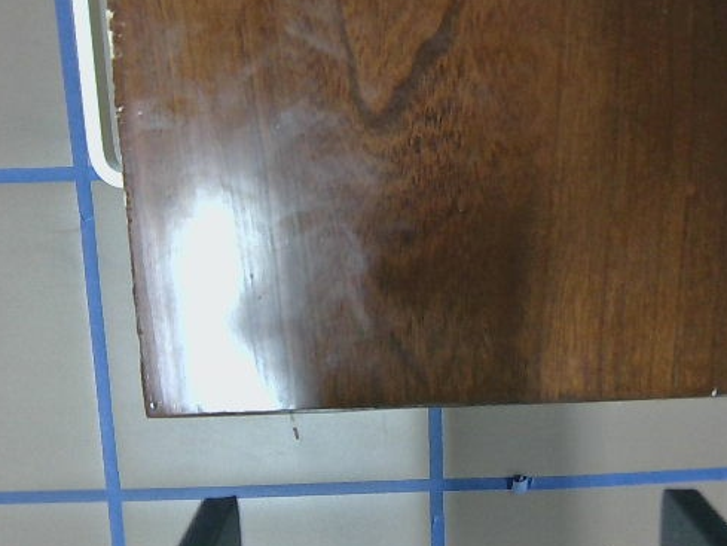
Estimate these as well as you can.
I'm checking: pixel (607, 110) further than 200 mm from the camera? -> Yes
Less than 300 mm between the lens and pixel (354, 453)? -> No
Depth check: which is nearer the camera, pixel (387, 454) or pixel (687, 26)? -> Pixel (687, 26)
